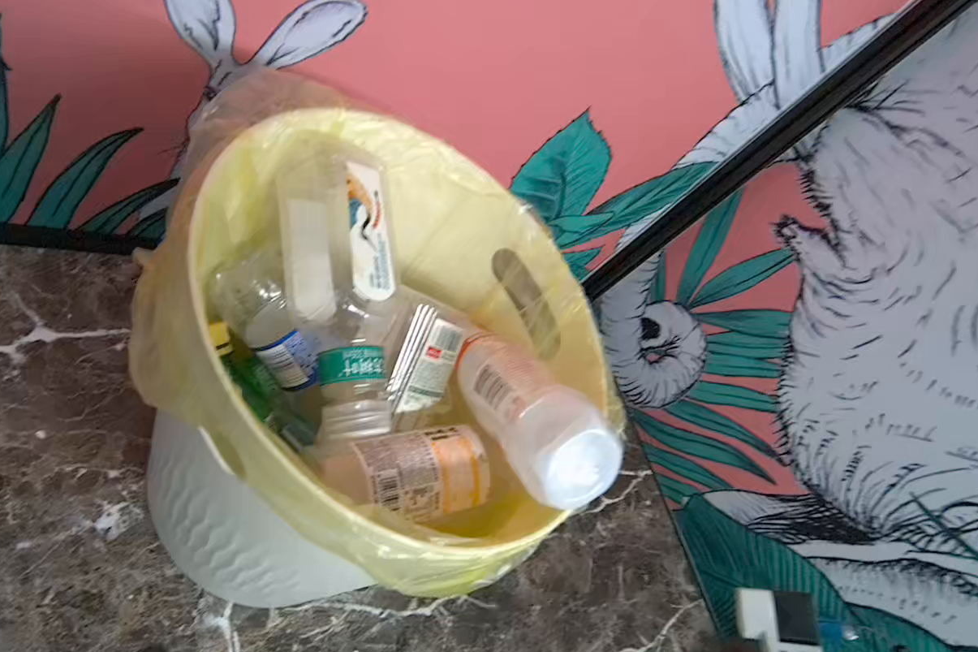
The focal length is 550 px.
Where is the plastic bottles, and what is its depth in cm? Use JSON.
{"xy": [528, 412], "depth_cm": 29.2}
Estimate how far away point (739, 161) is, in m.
0.765
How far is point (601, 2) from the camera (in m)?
0.508
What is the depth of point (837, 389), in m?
0.691
